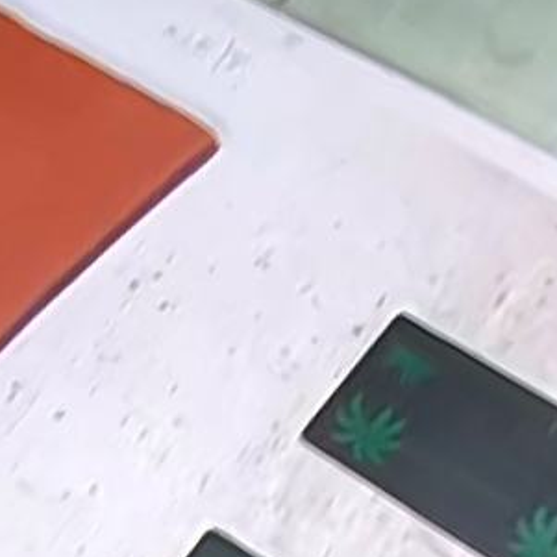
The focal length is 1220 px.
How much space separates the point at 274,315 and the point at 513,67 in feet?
0.404

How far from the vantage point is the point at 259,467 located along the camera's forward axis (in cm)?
32.8

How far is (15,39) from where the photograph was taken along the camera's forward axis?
0.418m

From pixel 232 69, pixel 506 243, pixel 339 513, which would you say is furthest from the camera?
pixel 232 69

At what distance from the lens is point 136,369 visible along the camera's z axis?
350 millimetres

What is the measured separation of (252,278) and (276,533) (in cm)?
8.2

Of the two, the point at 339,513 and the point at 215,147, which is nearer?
the point at 339,513

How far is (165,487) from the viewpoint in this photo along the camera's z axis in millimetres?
328

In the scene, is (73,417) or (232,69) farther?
(232,69)

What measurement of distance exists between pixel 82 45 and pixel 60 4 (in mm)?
21

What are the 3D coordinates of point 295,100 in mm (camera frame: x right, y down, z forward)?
(6, -58, 400)

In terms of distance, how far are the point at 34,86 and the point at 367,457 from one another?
0.174 m

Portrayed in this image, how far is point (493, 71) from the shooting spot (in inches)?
15.93

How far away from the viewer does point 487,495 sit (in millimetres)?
317

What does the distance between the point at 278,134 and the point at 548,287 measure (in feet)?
0.333

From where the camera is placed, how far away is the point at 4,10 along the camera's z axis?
1.405 ft

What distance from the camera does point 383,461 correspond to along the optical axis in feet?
1.067

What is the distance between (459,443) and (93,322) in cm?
11.3

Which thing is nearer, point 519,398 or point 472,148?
point 519,398

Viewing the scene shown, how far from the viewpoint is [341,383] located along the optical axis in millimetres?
339

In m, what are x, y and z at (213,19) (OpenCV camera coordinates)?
(-0.022, -0.088, 0.423)

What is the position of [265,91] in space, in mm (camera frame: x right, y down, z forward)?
(-4, -61, 403)

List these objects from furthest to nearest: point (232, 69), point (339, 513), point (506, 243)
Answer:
1. point (232, 69)
2. point (506, 243)
3. point (339, 513)
